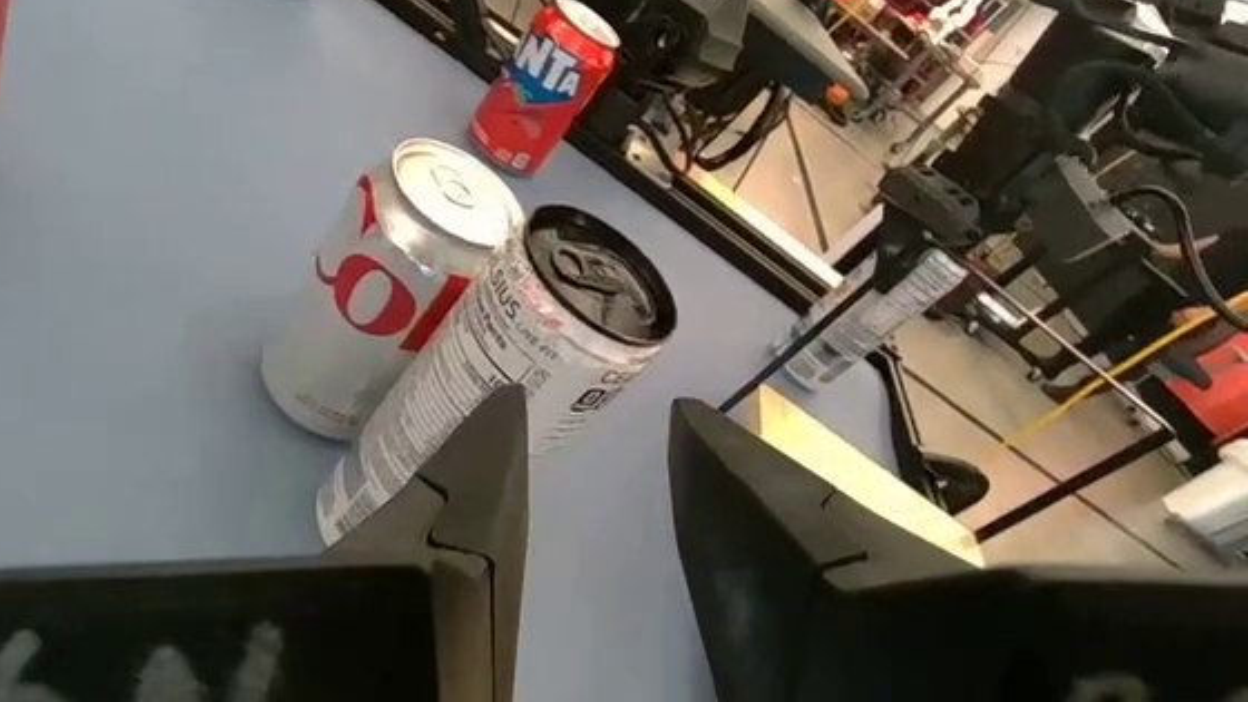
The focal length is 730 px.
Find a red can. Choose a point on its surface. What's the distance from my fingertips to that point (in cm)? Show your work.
Where the fingertips would meet: pixel (613, 427), depth ≈ 10.9 cm
Red can: pixel (558, 67), depth ≈ 50.1 cm
Forward = object depth - fingertip depth = 50.1 - 10.9 = 39.2 cm
Right of the fingertips ≈ 0.0 cm
Down from the fingertips ≈ -18.2 cm
Total distance = sqrt(forward^2 + right^2 + down^2) = sqrt(39.2^2 + 0.0^2 + (-18.2)^2) = 43.2 cm
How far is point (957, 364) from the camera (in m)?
3.512
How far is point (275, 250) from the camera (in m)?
0.368
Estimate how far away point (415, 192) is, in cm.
25.2
